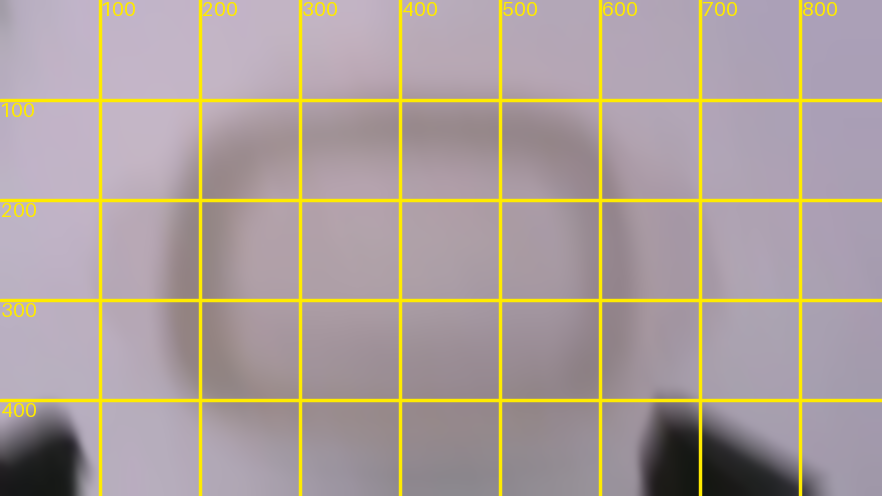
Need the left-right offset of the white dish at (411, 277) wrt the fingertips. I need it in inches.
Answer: Right: 0.8 inches.
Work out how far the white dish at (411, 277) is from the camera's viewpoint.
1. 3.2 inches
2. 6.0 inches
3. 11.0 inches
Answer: 3
